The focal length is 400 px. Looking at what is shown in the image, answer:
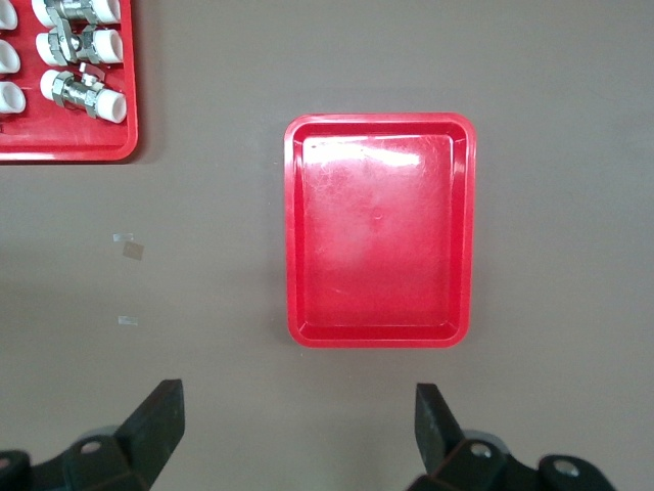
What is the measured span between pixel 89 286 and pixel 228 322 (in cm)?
22.5

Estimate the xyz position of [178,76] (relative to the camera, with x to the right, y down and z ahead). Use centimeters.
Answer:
(-21.8, -24.6, 56.7)

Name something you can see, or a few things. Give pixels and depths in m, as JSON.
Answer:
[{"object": "tray", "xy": [380, 230], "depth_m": 0.587}]

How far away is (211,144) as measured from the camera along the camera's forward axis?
1.900 feet

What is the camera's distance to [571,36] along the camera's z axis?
54.3 centimetres

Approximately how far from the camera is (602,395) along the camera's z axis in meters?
0.611

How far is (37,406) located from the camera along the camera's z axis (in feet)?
2.110

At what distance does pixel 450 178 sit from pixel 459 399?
343 mm

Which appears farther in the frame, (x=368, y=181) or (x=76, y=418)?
(x=76, y=418)

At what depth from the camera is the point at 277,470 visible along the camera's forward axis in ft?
2.118

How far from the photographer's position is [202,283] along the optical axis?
0.608 meters

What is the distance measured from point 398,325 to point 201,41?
0.505 metres

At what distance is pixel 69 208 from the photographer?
1.961ft

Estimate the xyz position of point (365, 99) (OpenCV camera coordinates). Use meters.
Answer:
(0.051, -0.210, 0.563)

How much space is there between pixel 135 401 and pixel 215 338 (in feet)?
0.573

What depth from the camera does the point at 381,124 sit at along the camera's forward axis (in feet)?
1.771

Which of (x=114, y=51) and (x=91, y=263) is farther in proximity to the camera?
(x=91, y=263)

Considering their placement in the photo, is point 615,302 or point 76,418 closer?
point 615,302
